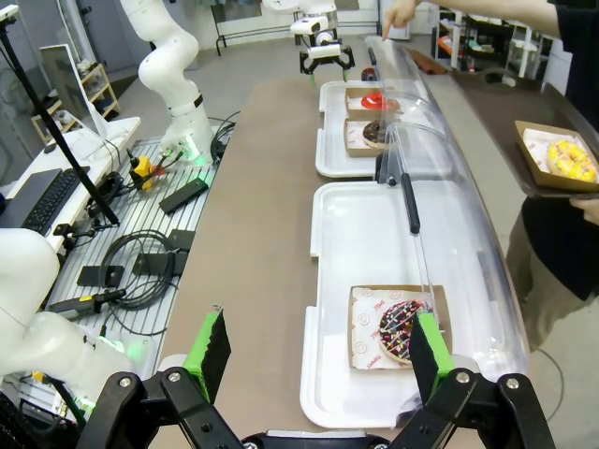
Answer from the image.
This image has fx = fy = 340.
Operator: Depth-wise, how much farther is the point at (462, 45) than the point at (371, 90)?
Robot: 1.693 meters
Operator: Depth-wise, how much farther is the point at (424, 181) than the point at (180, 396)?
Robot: 0.586 meters
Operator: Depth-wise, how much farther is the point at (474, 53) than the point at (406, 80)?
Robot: 1.882 meters
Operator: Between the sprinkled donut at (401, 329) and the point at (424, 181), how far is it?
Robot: 0.351 meters
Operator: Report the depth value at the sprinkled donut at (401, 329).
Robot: 0.449 meters
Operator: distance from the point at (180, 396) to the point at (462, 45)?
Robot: 3.503 meters
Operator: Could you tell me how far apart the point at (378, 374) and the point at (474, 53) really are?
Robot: 3.144 meters
